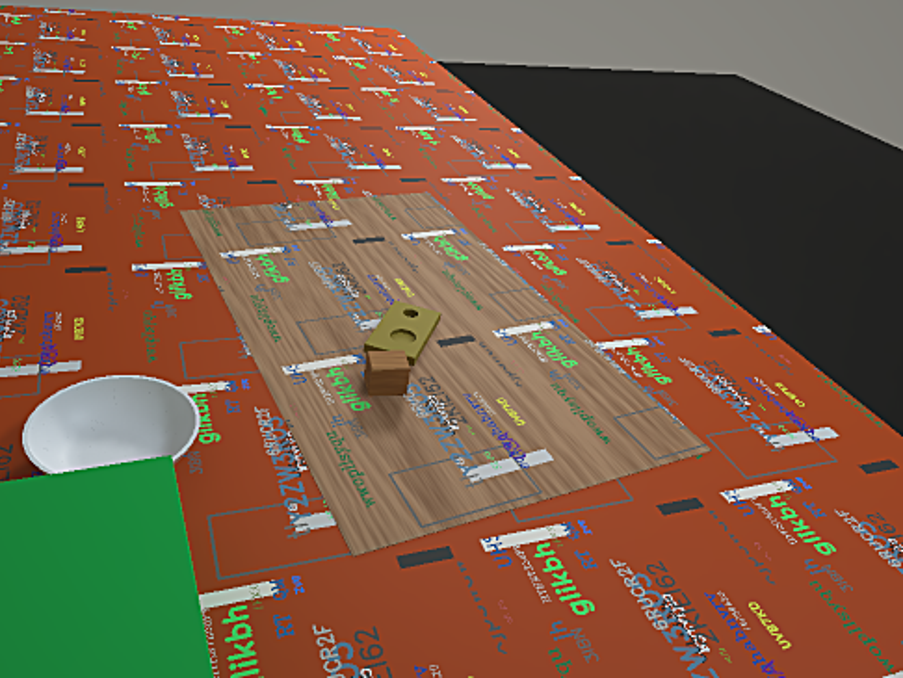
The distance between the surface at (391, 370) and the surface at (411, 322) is 12 centimetres.
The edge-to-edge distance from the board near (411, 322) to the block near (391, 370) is 2 centimetres.
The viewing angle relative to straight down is 57 deg.
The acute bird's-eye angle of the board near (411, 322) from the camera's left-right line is 75 deg.
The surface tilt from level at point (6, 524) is 0 deg.
